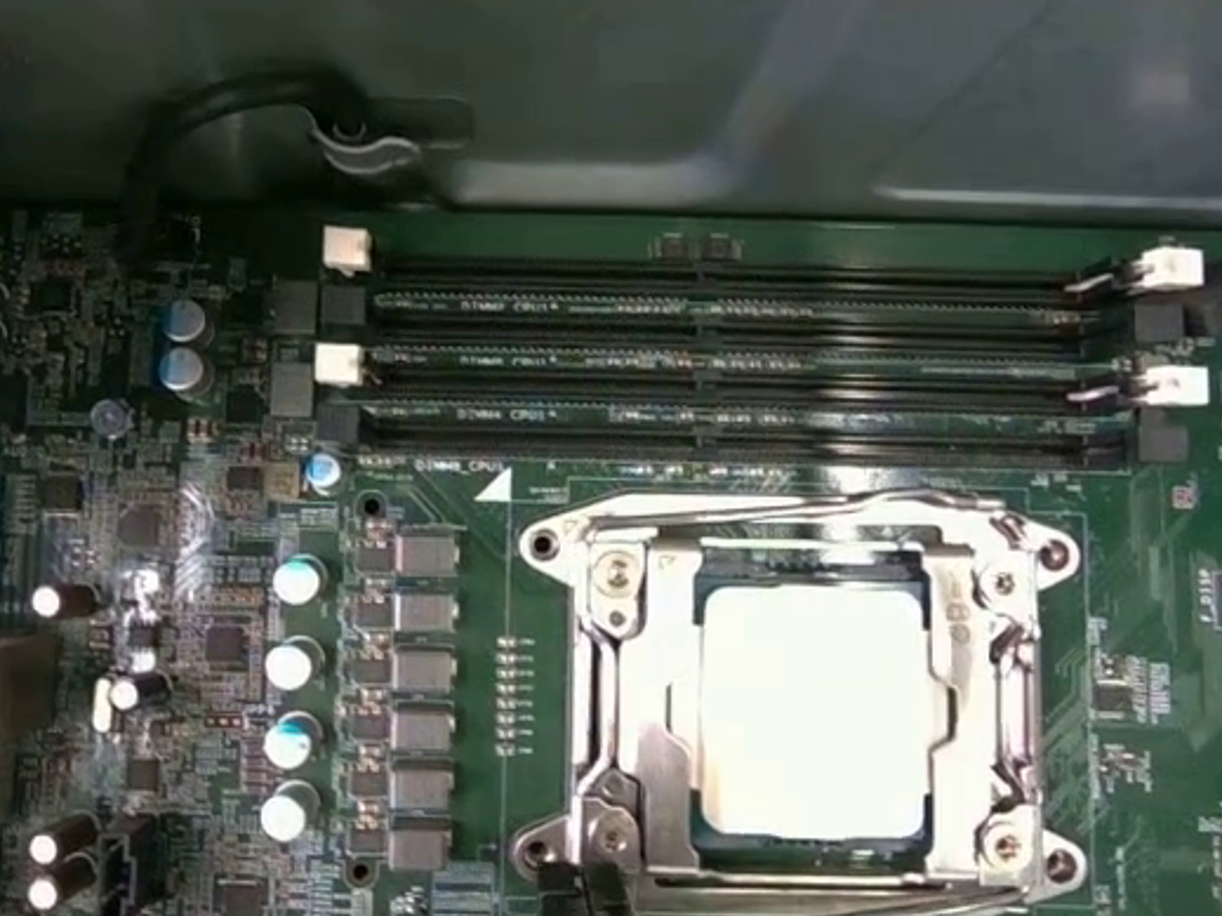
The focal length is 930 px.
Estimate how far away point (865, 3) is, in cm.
11.3
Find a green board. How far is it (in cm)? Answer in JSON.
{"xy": [194, 507], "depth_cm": 17.3}
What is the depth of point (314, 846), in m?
0.168
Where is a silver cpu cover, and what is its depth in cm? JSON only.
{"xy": [806, 707], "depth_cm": 16.1}
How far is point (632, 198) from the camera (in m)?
0.176
